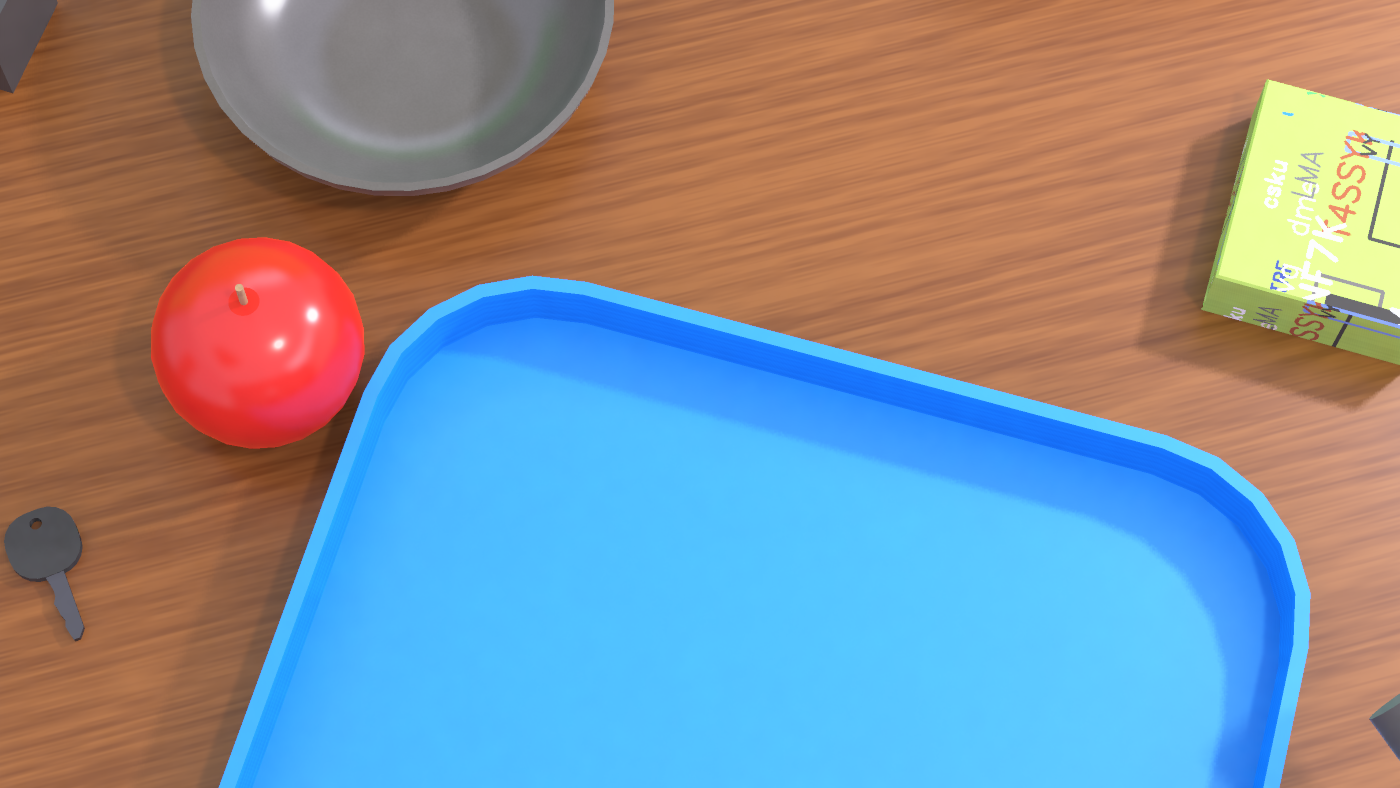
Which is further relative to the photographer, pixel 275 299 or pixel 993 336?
pixel 993 336

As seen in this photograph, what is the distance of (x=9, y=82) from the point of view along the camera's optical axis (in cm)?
92.9

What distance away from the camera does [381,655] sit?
853 millimetres

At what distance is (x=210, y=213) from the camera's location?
917mm

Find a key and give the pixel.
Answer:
[48, 557]

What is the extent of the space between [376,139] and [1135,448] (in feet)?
0.91

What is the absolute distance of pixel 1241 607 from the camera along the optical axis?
2.827ft

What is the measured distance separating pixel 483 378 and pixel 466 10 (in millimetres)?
140

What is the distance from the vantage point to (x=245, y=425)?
0.84 meters

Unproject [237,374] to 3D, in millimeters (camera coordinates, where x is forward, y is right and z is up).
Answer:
(833, -143, 6)

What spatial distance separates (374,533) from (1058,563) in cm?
22.0

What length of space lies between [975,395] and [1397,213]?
0.16 m

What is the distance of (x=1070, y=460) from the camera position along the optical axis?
0.88m

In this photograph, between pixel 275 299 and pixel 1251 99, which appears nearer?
pixel 275 299

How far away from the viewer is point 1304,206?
892 millimetres

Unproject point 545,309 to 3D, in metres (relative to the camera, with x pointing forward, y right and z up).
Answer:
(0.892, -0.051, 0.028)

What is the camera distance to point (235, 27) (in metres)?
0.92
